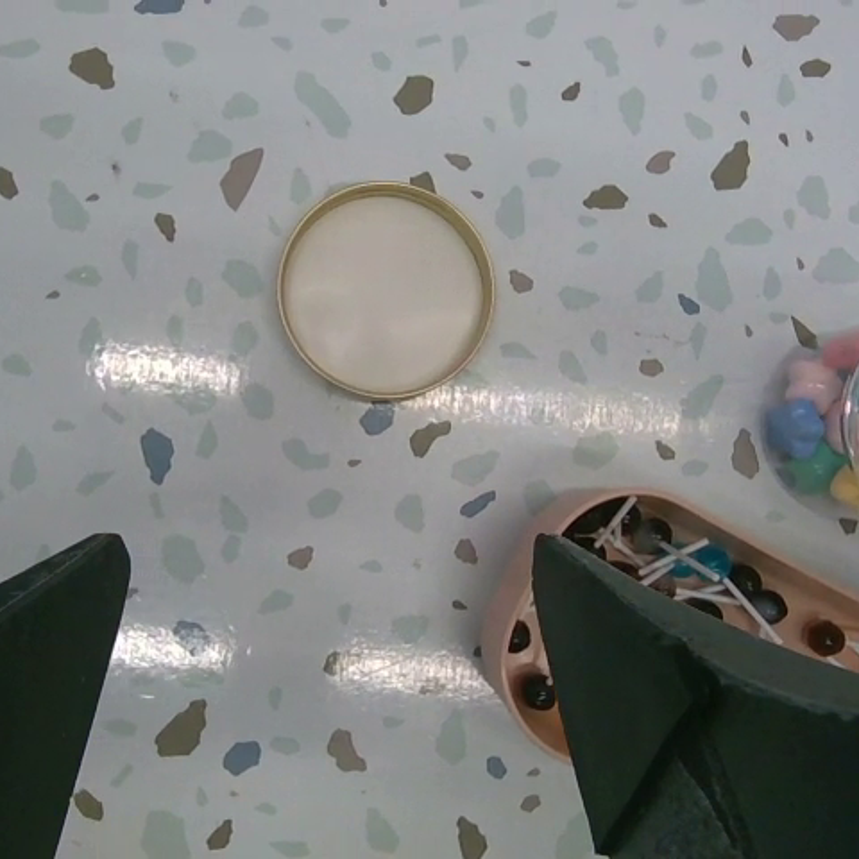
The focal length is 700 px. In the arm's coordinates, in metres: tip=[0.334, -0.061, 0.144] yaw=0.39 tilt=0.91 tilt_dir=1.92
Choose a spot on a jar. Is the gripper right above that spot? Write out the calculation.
Jar: pixel (845, 419)
Spot straight below the gripper: (324, 517)
Offset right in the image ≈ 0.191 m
Offset up in the image ≈ 0.037 m
Image right, in the arm's axes = (cos(yaw), sin(yaw)) = (cos(0.39), sin(0.39)) = (0.925, 0.380)
Image up, in the arm's axes = (-sin(yaw), cos(yaw)) = (-0.380, 0.925)
Move = offset right × image right + offset up × image up = 0.191 × (0.925, 0.380) + 0.037 × (-0.380, 0.925) = (0.163, 0.107) m
Goal = tip + move = (0.334, -0.061) + (0.163, 0.107) = (0.497, 0.046) m
Length of the move = √(0.163² + 0.107²) = 0.195 m
Lined up (within 0.02 m)? 0.195 ≥ 0.02, so no
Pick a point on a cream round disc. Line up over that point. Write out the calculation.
Cream round disc: pixel (383, 296)
Spot straight below the gripper: (324, 517)
Offset right in the image ≈ 0.023 m
Offset up in the image ≈ 0.089 m
Image right, in the arm's axes = (cos(yaw), sin(yaw)) = (cos(0.39), sin(0.39)) = (0.925, 0.380)
Image up, in the arm's axes = (-sin(yaw), cos(yaw)) = (-0.380, 0.925)
Move = offset right × image right + offset up × image up = 0.023 × (0.925, 0.380) + 0.089 × (-0.380, 0.925) = (-0.013, 0.091) m
Goal = tip + move = (0.334, -0.061) + (-0.013, 0.091) = (0.321, 0.030) m
Length of the move = √((-0.013)² + 0.091²) = 0.092 m
Lined up before the move (within 0.02 m)? 0.092 ≥ 0.02, so no
